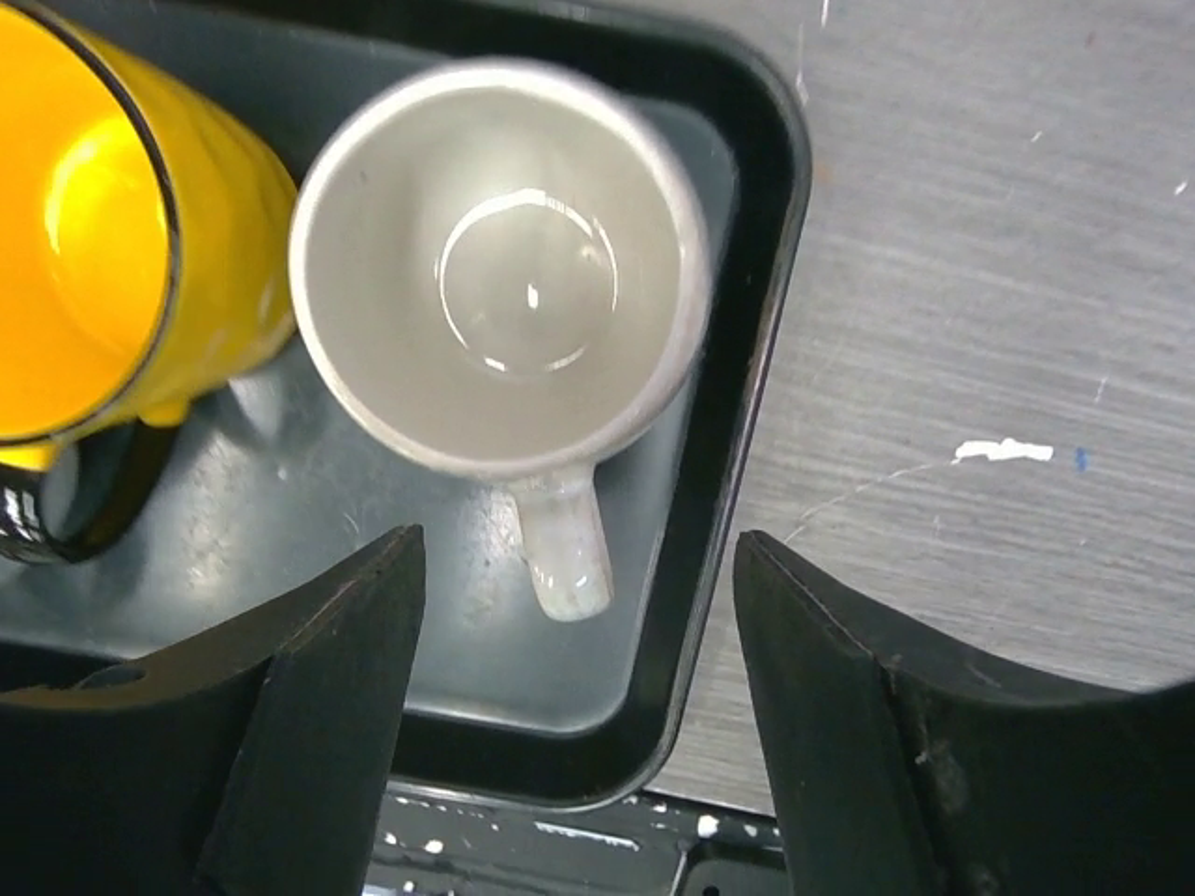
In image terms, the vertical direction the black tray at x=529, y=708 must move to reach the cream-white cup at x=499, y=256 is up.
Considering only the image's vertical axis, the way the black tray at x=529, y=708 lies from the yellow cup at x=131, y=178 is down.
To reach the yellow cup at x=131, y=178, the cream-white cup at x=499, y=256 would have to move horizontally in the image, toward the left.
